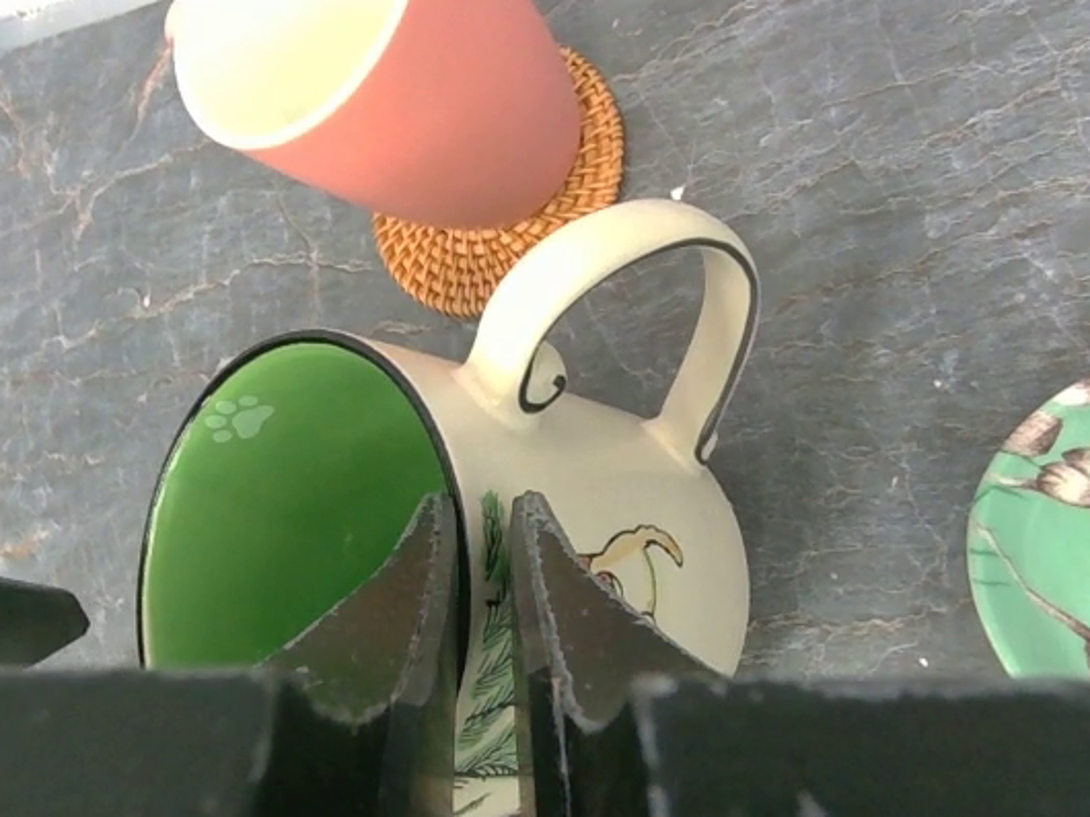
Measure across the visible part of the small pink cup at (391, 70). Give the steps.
Real size: about 10.7 cm
Edge pixels: (175, 70), (566, 70)
Apparent size = 566 - 175 = 391 px
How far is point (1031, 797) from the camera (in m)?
0.03
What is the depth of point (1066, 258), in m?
0.22
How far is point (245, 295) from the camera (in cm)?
37.1
